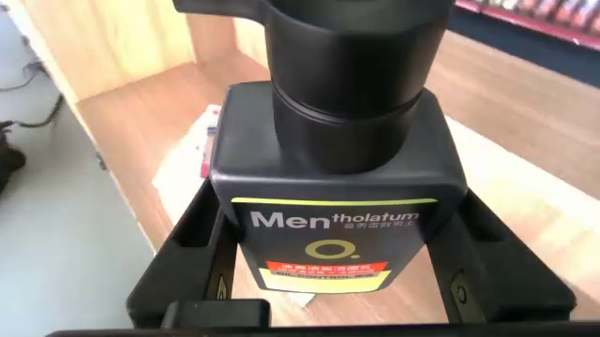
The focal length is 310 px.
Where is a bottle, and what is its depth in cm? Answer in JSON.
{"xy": [338, 176], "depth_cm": 7.7}
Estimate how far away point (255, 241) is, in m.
0.10
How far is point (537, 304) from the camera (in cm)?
6.4
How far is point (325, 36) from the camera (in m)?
0.05
